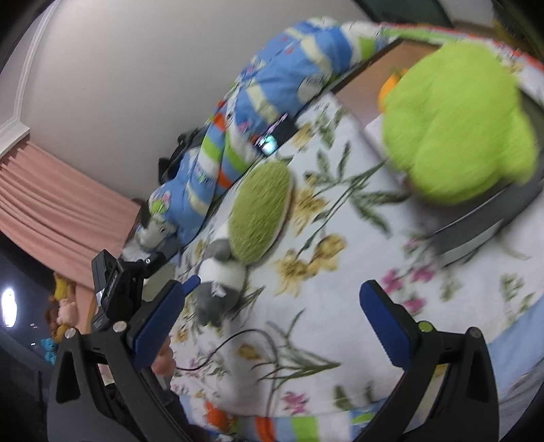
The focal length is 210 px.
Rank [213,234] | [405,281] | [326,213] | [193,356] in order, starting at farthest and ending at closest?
[213,234] > [193,356] > [326,213] > [405,281]

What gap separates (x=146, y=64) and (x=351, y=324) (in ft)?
4.891

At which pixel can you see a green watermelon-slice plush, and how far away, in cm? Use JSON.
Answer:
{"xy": [261, 211], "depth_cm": 40.3}

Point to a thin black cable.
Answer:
[221, 346]

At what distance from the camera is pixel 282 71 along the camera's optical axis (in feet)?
1.690

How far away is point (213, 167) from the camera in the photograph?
74.9cm

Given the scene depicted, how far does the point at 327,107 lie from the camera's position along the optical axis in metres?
0.514

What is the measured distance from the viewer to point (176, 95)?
100.1 cm

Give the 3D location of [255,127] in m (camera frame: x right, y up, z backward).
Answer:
(-0.059, 0.316, -0.638)

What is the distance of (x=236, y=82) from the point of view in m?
0.990

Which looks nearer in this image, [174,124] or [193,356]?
[193,356]

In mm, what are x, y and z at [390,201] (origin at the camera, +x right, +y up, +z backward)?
(173, 32, -275)

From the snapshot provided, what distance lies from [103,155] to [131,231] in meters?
0.635

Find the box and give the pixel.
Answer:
(476, 221)

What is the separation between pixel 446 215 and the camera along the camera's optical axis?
19.7 cm

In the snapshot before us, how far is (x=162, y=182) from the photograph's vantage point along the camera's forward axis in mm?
1154

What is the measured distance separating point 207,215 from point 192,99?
760 millimetres

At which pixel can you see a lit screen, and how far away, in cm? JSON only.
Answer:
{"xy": [272, 141], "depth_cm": 64.4}

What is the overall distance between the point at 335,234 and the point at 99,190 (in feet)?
5.719

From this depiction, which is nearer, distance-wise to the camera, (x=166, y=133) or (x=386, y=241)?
(x=386, y=241)

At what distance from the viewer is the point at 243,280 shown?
471 mm
